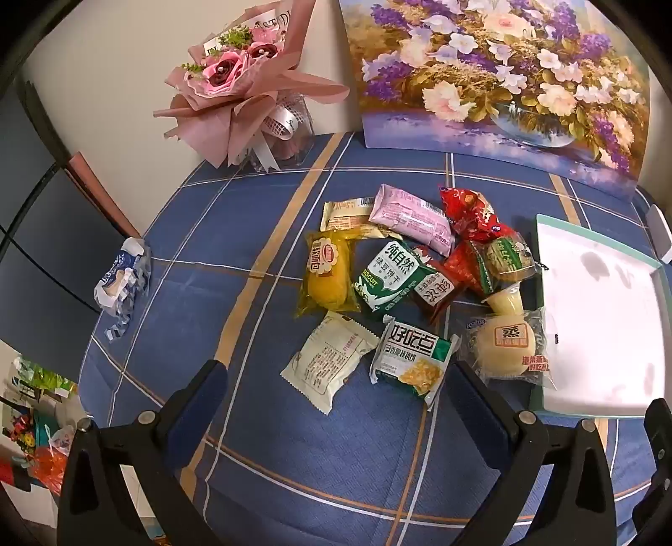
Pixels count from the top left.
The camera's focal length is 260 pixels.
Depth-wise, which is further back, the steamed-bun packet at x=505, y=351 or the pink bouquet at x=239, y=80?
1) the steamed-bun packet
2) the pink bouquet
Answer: 2) the pink bouquet
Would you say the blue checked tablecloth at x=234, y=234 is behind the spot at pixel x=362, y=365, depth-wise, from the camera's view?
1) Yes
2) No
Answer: 1) Yes
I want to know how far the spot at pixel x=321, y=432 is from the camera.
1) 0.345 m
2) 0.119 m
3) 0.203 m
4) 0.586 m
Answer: 3) 0.203 m
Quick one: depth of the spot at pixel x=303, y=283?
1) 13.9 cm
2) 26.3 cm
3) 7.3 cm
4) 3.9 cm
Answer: 2) 26.3 cm
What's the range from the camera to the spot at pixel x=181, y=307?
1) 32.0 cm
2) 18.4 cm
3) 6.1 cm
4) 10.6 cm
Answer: 1) 32.0 cm
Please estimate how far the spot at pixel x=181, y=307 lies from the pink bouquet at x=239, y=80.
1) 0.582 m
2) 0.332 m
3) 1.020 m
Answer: 2) 0.332 m
